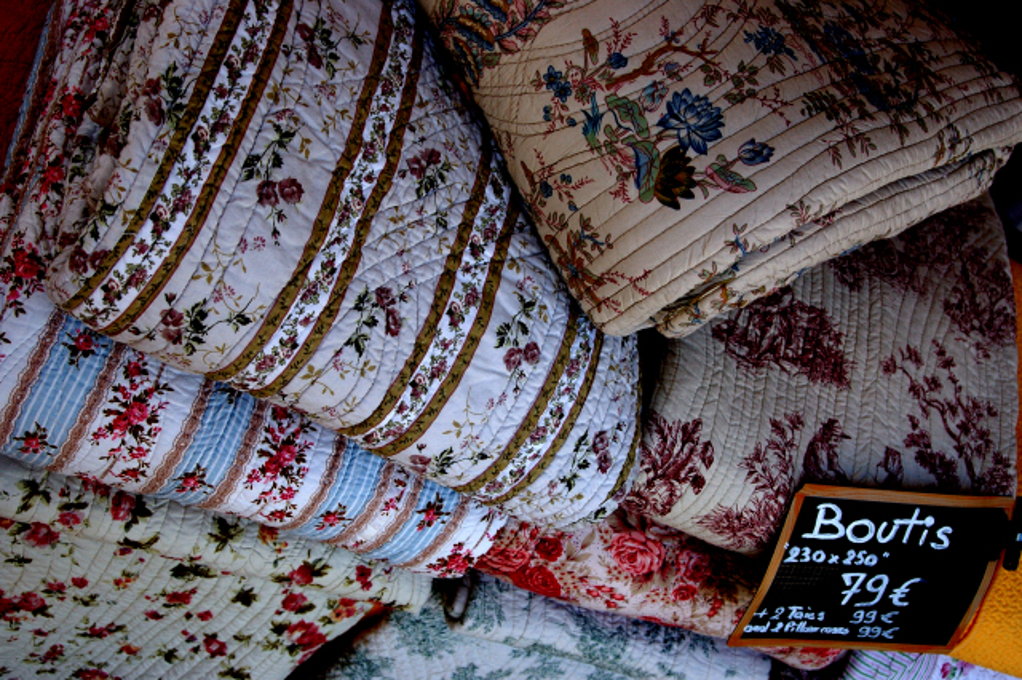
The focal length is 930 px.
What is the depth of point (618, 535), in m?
0.77
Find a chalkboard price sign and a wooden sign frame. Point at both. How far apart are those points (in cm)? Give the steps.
Chalkboard price sign: pixel (875, 570), depth ≈ 73.2 cm
Wooden sign frame: pixel (866, 497), depth ≈ 70.2 cm
Offset in the image plane ≈ 6.5 cm
Depth offset = 73.2 − 70.2 = 3.0 cm
Total distance = √(offset in the image plane² + depth offset²) = √(6.5² + 3.0²) = 7.2 cm
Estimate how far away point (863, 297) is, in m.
0.78
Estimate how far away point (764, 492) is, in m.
0.70
